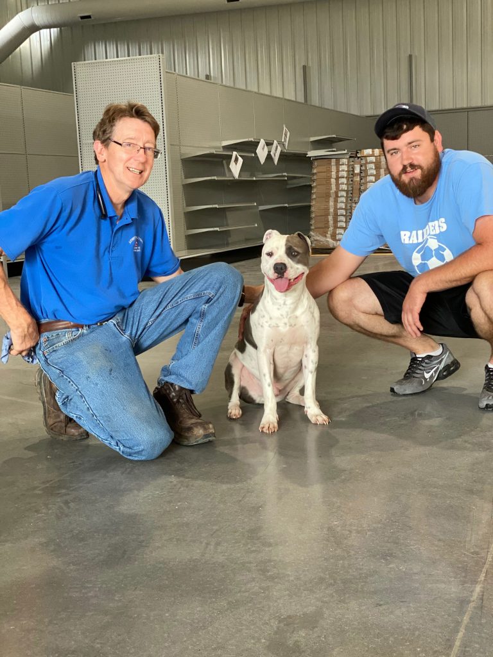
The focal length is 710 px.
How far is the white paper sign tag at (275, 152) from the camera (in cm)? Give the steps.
Opposite edges: (274, 140), (276, 165)
True size ≈ 38.5 cm
Apparent size = sqrt((276 - 274)^2 + (165 - 140)^2) = 25 px
Distance = focal length * true size / apparent size = 710 * 38.5 / 25 = 1093.4 cm
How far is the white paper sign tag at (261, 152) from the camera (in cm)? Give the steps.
Opposite edges: (260, 139), (262, 164)
True size ≈ 35.8 cm
Apparent size = sqrt((262 - 260)^2 + (164 - 139)^2) = 25 px
Distance = focal length * true size / apparent size = 710 * 35.8 / 25 = 1016.7 cm
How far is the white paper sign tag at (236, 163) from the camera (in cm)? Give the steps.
Opposite edges: (238, 154), (232, 176)
True size ≈ 31.0 cm
Apparent size = sqrt((238 - 232)^2 + (176 - 154)^2) = 23 px
Distance = focal length * true size / apparent size = 710 * 31.0 / 23 = 957.0 cm
